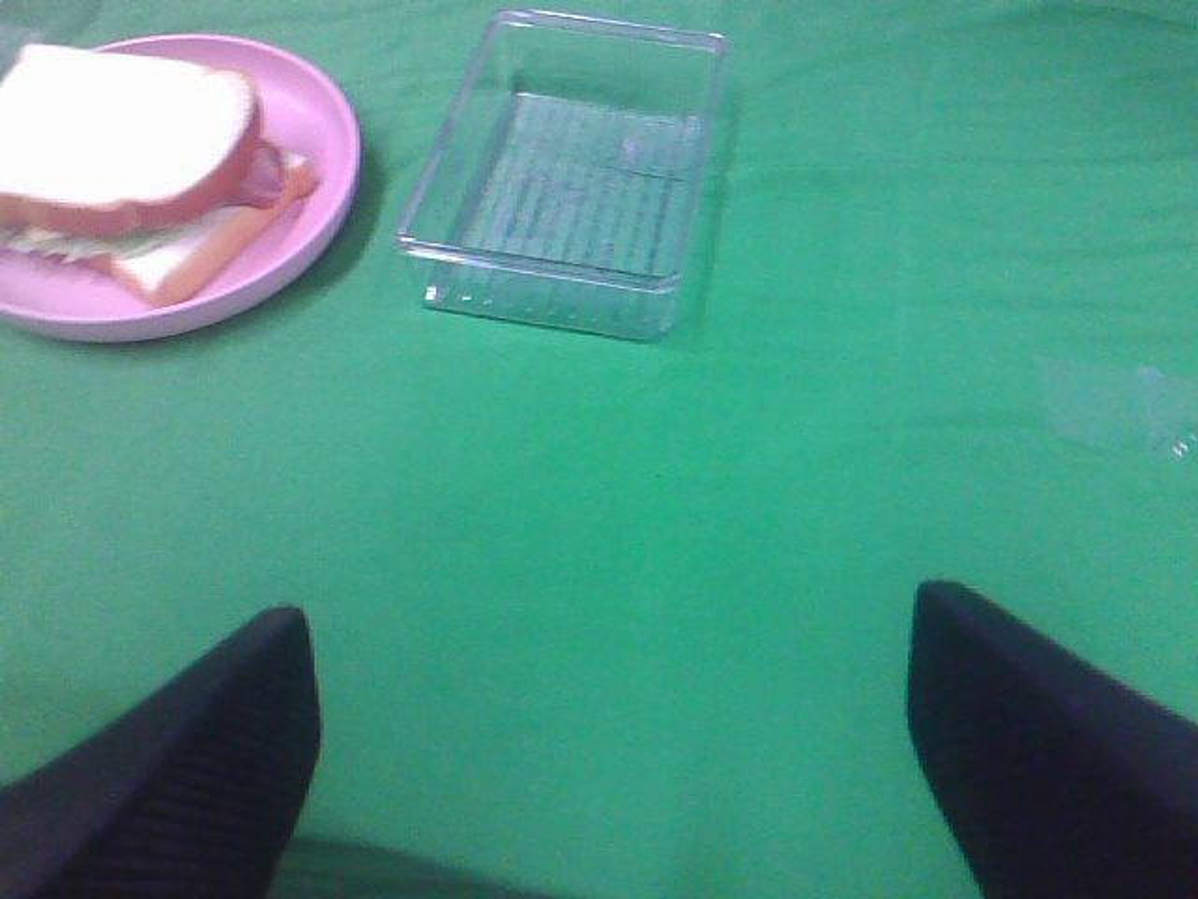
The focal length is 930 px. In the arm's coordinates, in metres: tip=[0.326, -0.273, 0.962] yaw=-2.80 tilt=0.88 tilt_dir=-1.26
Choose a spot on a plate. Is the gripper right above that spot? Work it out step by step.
Plate: pixel (47, 298)
Spot straight below the gripper: (560, 844)
Error right in the image ≈ -0.240 m
Error up in the image ≈ 0.234 m
Image right, in the arm's axes = (cos(yaw), sin(yaw)) = (cos(-2.80), sin(-2.80)) = (-0.942, -0.335)
Image up, in the arm's axes = (-sin(yaw), cos(yaw)) = (0.335, -0.942)
Move = error right × image right + error up × image up = -0.240 × (-0.942, -0.335) + 0.234 × (0.335, -0.942) = (0.304, -0.140) m
New position = tip + move = (0.326, -0.273) + (0.304, -0.140) = (0.630, -0.413) m
Distance to move = √(0.304² + (-0.140)²) = 0.335 m
Lined up (within 0.02 m)? 0.335 ≥ 0.02, so no
